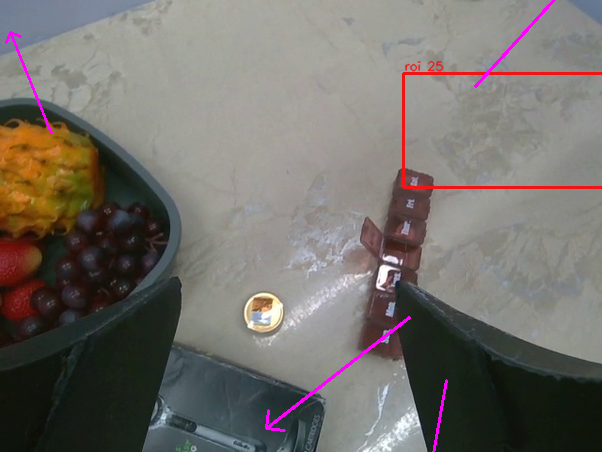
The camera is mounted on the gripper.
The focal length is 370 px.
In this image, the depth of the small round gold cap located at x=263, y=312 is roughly 34 cm.
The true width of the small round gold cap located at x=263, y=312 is 4 cm.
